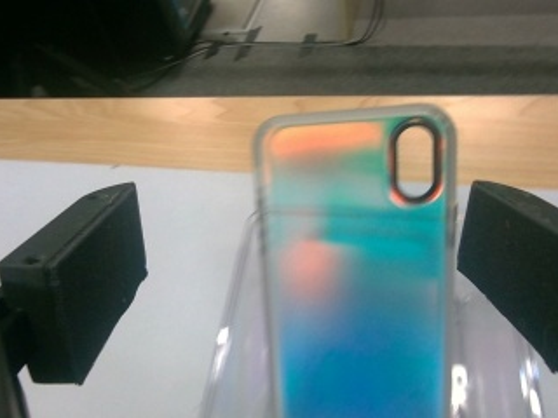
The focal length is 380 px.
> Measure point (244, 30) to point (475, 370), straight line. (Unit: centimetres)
172
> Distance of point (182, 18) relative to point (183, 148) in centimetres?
137
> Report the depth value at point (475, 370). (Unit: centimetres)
18
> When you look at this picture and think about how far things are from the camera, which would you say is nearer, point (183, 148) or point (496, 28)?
point (183, 148)
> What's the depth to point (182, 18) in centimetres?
148
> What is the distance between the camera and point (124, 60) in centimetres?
134
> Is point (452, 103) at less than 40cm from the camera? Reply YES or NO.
YES
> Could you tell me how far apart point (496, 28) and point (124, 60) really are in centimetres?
136
